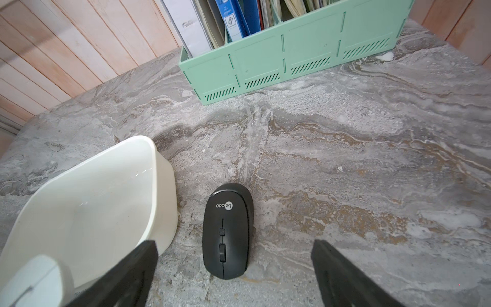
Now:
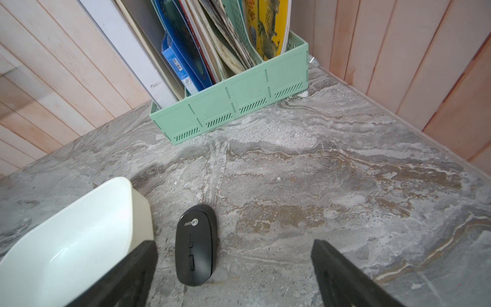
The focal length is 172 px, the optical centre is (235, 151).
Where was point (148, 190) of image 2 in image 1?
[173, 154]
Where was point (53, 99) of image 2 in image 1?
[73, 35]
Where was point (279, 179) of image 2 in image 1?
[341, 169]
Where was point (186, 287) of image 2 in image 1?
[213, 276]
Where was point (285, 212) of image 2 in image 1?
[347, 215]
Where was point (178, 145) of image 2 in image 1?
[208, 106]
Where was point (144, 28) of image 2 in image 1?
out of view
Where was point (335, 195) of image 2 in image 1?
[428, 206]
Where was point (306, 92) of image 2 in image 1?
[390, 54]
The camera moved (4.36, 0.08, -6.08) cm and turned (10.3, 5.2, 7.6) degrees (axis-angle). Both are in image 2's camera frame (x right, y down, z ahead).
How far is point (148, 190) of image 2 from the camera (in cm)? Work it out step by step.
Match in image 1: (173, 154)
Lens distortion: small
With the camera's turn undone = (173, 154) rotated by (-10.3, -5.2, -7.6) degrees = (156, 196)
Shift in x = 156 - 148 = 8 px, too small to triangulate
Depth ≈ 35.4 cm
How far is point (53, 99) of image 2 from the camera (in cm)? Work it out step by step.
Match in image 1: (73, 35)
Lens distortion: small, but non-square pixels can throw off triangulation
Depth ≈ 51.3 cm
